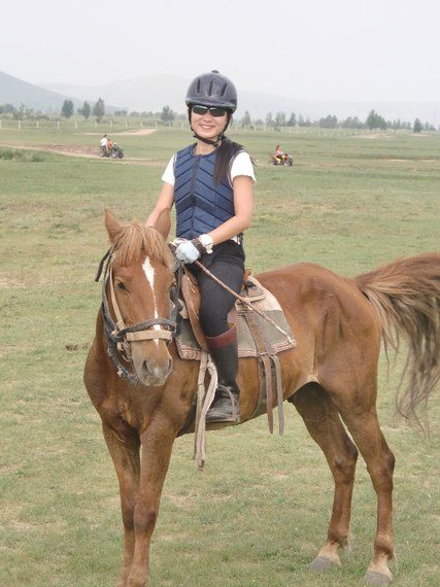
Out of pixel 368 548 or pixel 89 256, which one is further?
pixel 89 256

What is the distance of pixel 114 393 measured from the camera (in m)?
5.45

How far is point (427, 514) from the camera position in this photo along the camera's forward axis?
7.20 meters

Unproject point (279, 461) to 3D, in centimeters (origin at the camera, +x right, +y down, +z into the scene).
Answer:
(56, 159, 844)

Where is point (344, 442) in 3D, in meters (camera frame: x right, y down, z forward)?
(0.93, 1.11, 6.65)

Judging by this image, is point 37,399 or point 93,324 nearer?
point 37,399

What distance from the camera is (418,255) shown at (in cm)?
710

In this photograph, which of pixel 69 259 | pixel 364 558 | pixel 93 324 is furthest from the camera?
pixel 69 259

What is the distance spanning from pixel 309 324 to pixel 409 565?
1.83 metres

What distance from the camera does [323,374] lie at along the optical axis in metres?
6.37

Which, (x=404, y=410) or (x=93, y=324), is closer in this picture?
(x=404, y=410)

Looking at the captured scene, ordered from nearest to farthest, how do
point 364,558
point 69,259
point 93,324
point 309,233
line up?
point 364,558 → point 93,324 → point 69,259 → point 309,233

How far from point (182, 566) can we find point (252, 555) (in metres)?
0.55

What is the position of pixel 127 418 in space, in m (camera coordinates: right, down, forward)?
(-0.56, 0.76, 5.44)

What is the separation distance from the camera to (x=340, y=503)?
6.50 m

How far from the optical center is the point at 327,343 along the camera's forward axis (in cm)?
637

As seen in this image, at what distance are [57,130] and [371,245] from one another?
207 ft

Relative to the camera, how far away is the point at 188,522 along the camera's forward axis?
697cm

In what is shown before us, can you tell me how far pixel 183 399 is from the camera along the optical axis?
551cm

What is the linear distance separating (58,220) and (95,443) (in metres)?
14.5

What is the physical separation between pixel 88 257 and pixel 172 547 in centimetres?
1292

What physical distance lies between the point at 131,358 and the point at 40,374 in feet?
20.9

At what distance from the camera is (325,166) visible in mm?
45757
